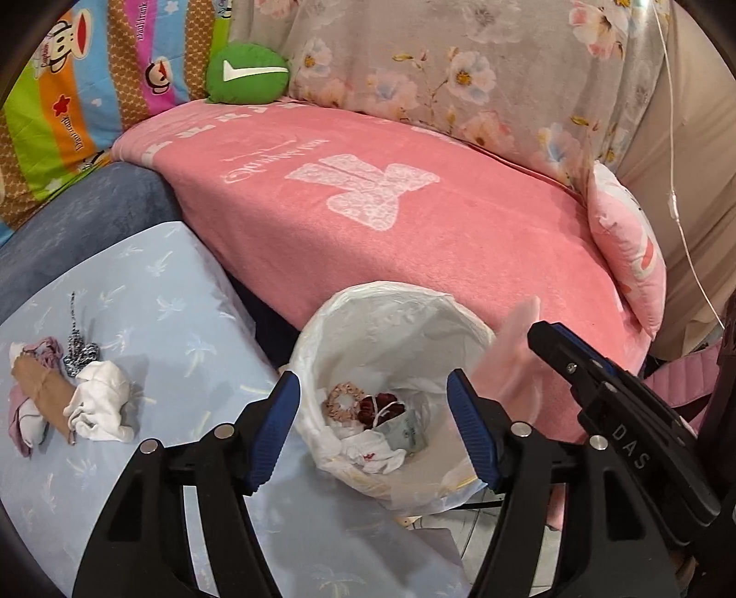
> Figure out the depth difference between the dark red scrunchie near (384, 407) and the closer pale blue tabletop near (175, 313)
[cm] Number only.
19.1
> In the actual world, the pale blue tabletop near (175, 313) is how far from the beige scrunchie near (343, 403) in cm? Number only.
29.0
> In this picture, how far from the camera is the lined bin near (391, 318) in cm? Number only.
37.8
